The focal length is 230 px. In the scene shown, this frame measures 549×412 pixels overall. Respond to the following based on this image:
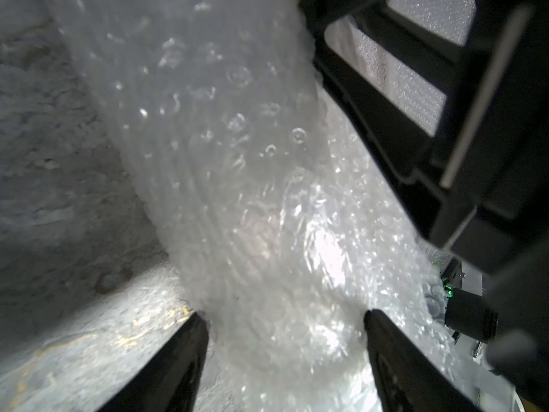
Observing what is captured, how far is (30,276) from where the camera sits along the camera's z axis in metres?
0.098

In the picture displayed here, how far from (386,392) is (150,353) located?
4.45 inches

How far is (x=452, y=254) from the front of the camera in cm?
7.6

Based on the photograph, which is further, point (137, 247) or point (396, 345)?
point (137, 247)

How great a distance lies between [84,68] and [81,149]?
0.101 feet

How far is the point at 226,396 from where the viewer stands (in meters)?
0.156

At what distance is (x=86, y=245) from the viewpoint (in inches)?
4.20

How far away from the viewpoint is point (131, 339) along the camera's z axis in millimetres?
121

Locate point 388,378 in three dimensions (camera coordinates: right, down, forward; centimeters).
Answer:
(4.1, 5.7, 8.1)

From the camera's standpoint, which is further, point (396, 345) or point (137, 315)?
point (137, 315)

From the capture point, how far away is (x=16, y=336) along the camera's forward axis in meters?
0.098

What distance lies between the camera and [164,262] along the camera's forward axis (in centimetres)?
12.5

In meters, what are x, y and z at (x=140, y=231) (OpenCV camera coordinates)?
(-0.064, 0.011, 0.117)

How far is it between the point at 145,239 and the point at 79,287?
0.098 feet

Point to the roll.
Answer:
(249,178)

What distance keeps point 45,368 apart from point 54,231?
5.4 centimetres

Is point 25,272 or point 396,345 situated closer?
point 396,345

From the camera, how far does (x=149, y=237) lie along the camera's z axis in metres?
0.120
